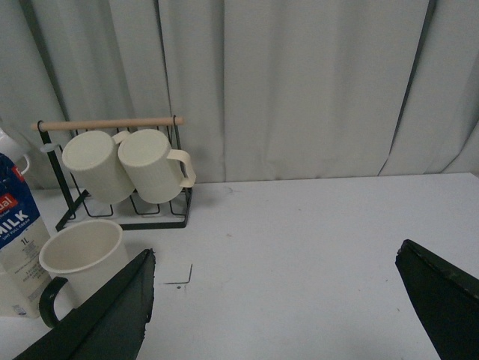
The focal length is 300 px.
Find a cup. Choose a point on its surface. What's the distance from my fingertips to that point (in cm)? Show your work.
Where the fingertips would meet: at (263, 250), depth ≈ 10.0 cm
Cup: at (148, 159), depth ≈ 41.9 cm
Ahead = object depth − fingertip depth = 41.9 − 10.0 = 31.9 cm
Right of the fingertips ≈ -13.6 cm
Down from the fingertips ≈ -5.7 cm
Total distance = √(ahead² + right² + down²) = √(31.9² + (-13.6)² + (-5.7)²) = 35.1 cm
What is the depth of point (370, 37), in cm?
47.5
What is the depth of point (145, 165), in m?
0.414
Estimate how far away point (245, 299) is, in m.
0.394
